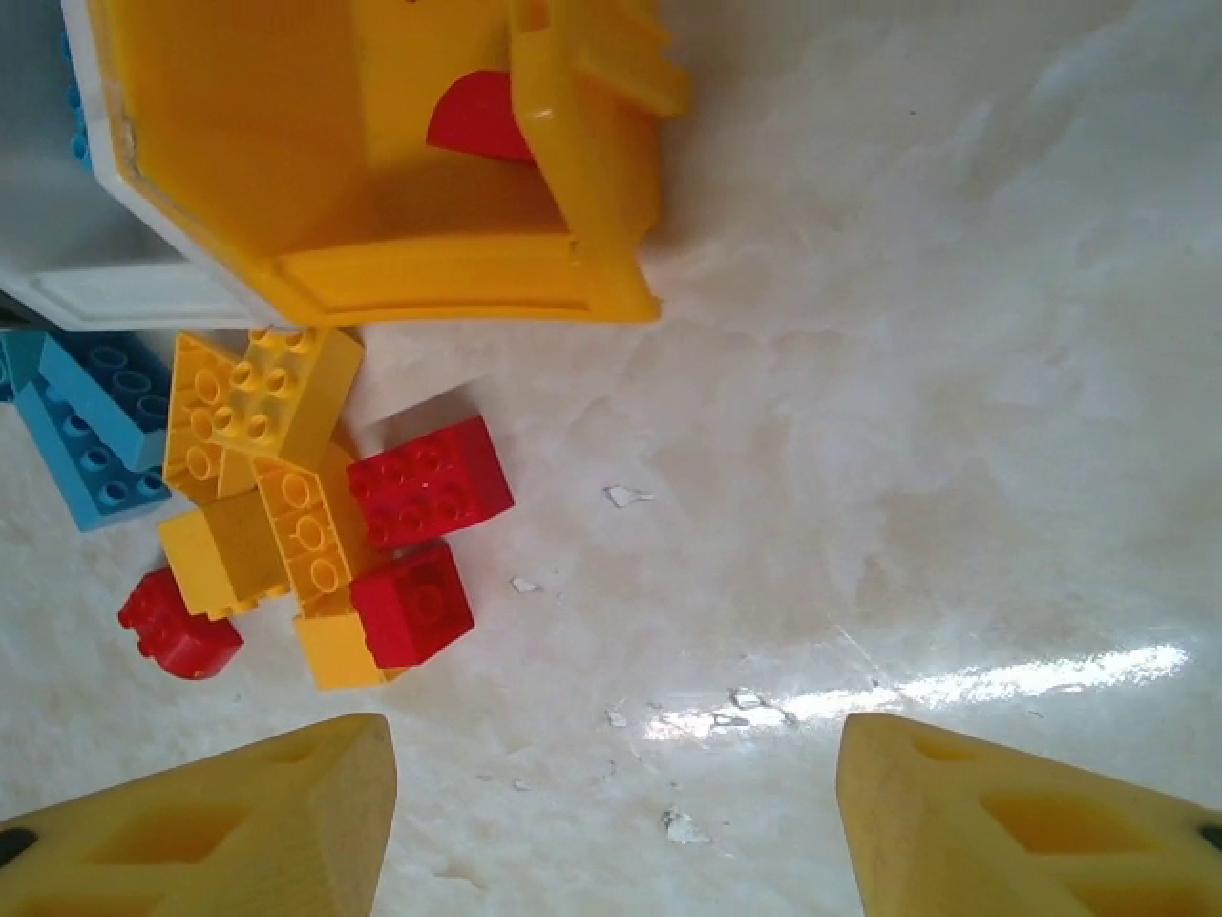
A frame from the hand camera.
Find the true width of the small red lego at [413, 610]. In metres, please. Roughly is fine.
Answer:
0.03 m
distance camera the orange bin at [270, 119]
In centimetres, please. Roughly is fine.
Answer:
21 cm
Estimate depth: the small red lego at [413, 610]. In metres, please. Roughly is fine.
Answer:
0.25 m
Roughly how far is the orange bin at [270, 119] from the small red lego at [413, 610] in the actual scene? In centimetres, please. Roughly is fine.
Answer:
15 cm
